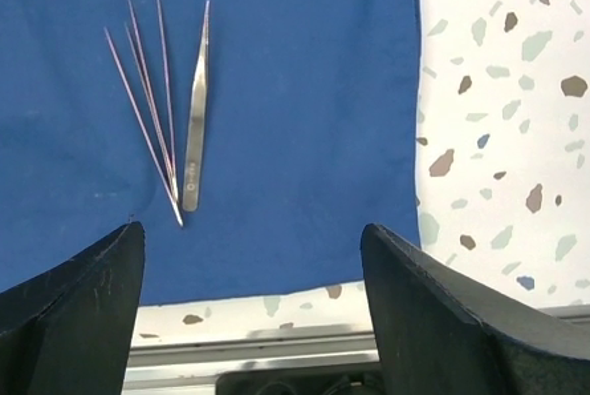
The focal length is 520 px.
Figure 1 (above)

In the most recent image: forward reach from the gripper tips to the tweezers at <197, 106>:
0.16 metres
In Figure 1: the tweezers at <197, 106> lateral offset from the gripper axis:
Left 0.04 metres
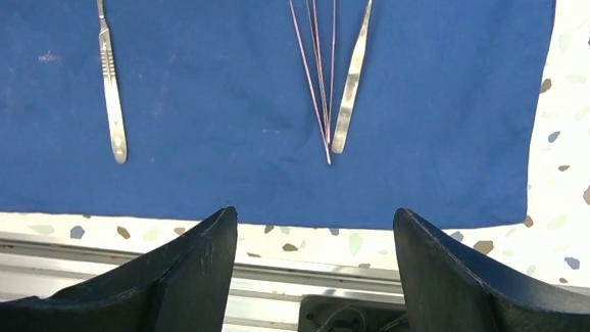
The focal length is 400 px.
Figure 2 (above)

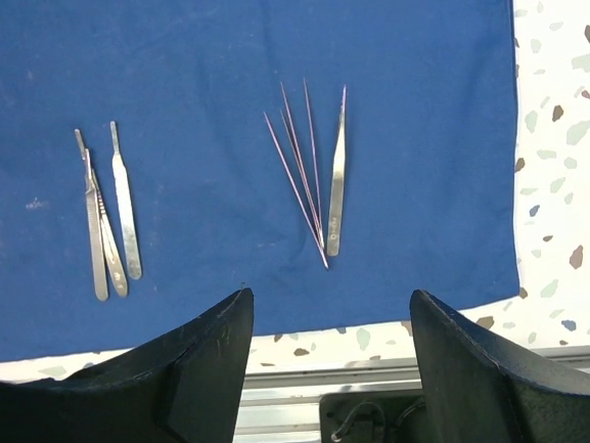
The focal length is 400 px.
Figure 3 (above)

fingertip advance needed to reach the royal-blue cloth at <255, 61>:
0.22 metres
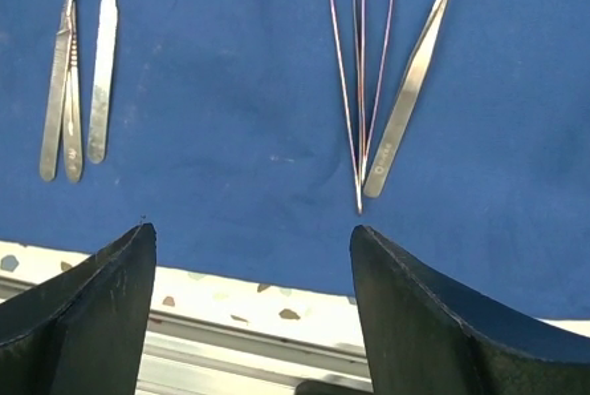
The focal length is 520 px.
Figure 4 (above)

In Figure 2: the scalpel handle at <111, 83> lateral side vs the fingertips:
Left
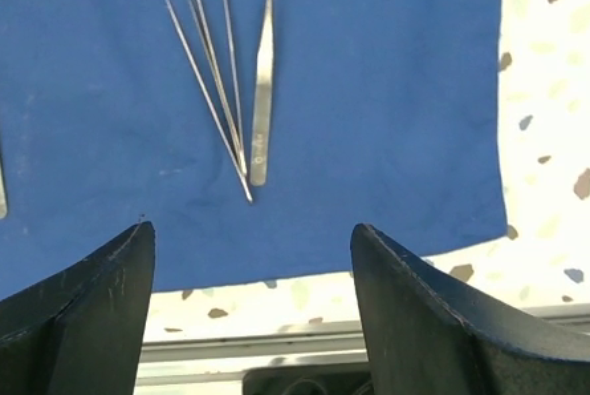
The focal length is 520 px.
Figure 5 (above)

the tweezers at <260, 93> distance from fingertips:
0.18 metres
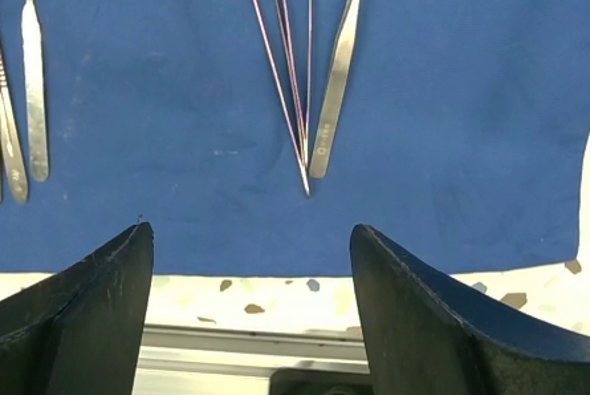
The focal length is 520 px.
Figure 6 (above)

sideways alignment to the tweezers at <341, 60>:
Right 0.05 metres
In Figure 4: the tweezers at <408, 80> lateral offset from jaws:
Right 0.08 metres
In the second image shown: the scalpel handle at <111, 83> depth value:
0.32 metres
